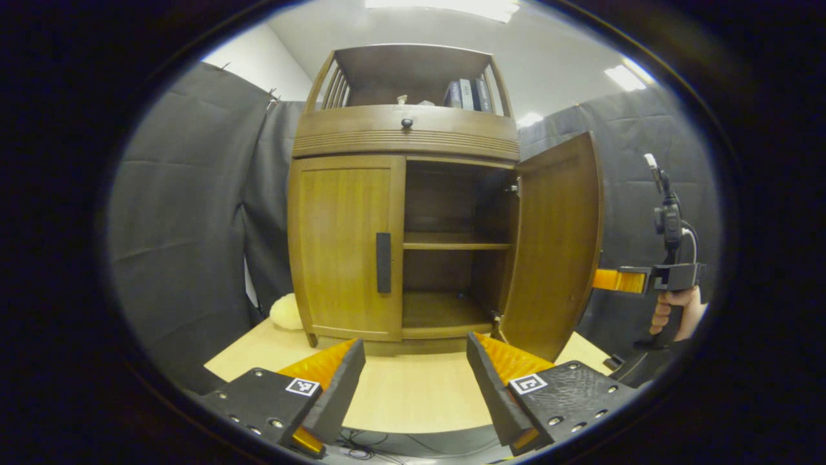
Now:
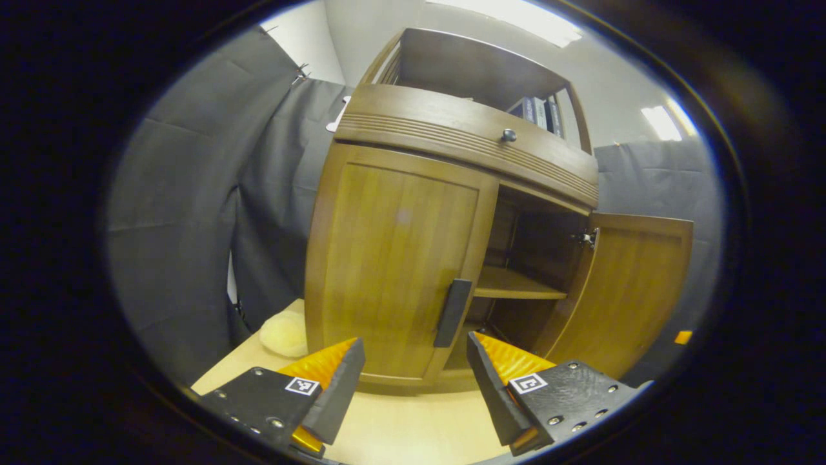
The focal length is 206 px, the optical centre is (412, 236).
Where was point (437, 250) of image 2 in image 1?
moved
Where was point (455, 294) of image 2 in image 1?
moved
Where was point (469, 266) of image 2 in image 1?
moved
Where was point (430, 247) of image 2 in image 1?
moved
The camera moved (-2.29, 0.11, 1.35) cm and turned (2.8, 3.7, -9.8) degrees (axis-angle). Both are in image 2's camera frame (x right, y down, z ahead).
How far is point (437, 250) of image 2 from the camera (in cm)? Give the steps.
In image 1: it moved, so can't triangulate
Estimated depth ≈ 20.1 cm
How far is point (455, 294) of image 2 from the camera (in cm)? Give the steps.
In image 1: it moved, so can't triangulate
Estimated depth ≈ 20.4 cm
